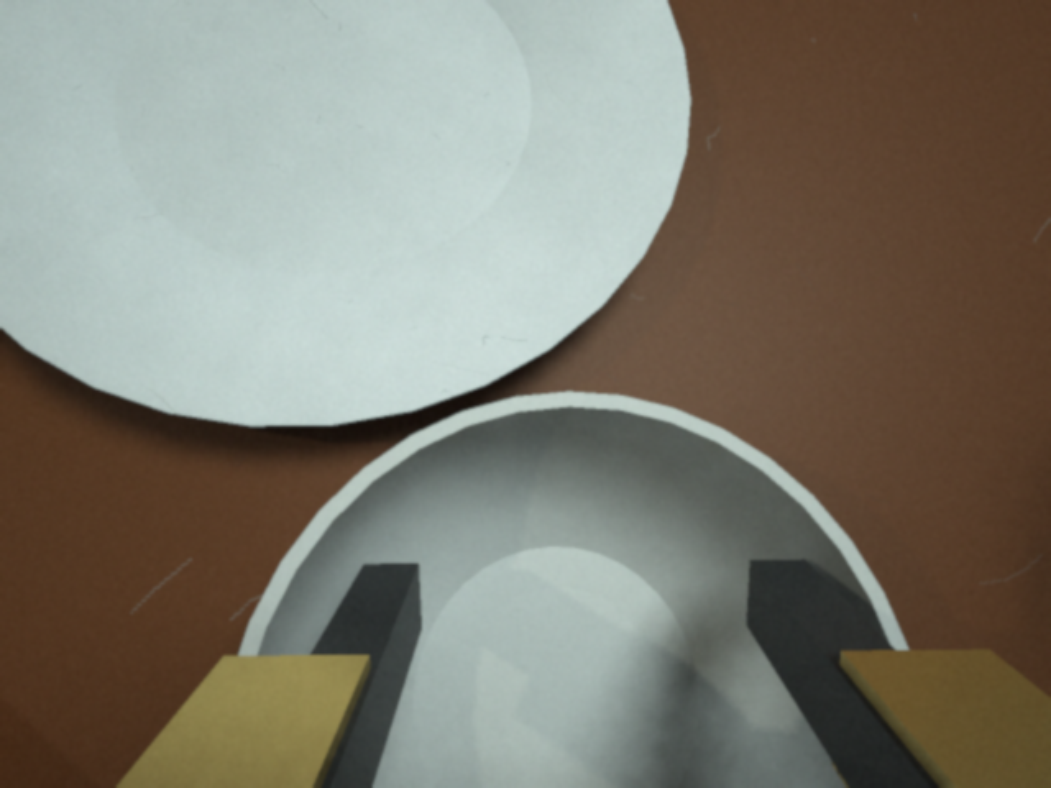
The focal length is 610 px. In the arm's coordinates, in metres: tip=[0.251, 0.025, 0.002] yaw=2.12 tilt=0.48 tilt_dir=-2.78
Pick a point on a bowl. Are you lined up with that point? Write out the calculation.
Bowl: at (577, 598)
Going straight down, the gripper lands at: (565, 590)
Offset right in the image ≈ 0.003 m
Offset up in the image ≈ -0.002 m
Image right, in the arm's axes = (cos(yaw), sin(yaw)) = (cos(2.12), sin(2.12)) = (-0.522, 0.853)
Image up, in the arm's axes = (-sin(yaw), cos(yaw)) = (-0.853, -0.522)
Move = offset right · image right + offset up · image up = 0.003 · (-0.522, 0.853) + (-0.002) · (-0.853, -0.522) = (0.000, 0.004) m
Goal = tip + move = (0.251, 0.025) + (0.000, 0.004) = (0.251, 0.029) m
Length of the move = √(0.000² + 0.004²) = 0.004 m
Lined up (within 0.02 m)? 0.004 < 0.02, so yes
